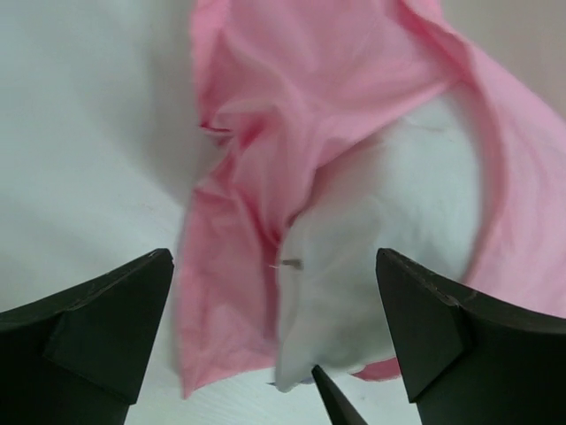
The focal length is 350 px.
Determine the axial distance between the fingertips and the pink fabric at (299, 77).
about 17.8 cm
How far laterally do the gripper fingers have to travel to be aligned with the pink fabric at (299, 77)?
right 1.9 cm
